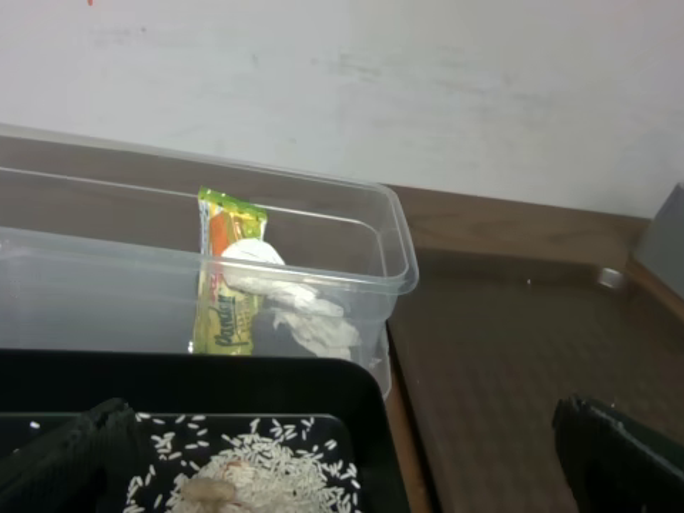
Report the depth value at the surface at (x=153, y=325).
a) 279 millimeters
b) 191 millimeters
a
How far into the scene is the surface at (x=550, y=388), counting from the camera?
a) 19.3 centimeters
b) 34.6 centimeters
b
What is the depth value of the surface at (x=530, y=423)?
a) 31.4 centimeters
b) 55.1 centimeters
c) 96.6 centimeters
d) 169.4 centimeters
a
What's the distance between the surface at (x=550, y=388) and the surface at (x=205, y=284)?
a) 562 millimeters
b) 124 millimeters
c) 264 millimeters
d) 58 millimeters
c
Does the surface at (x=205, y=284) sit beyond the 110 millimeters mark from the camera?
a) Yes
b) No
a
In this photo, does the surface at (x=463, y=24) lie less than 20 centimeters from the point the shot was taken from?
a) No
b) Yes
a
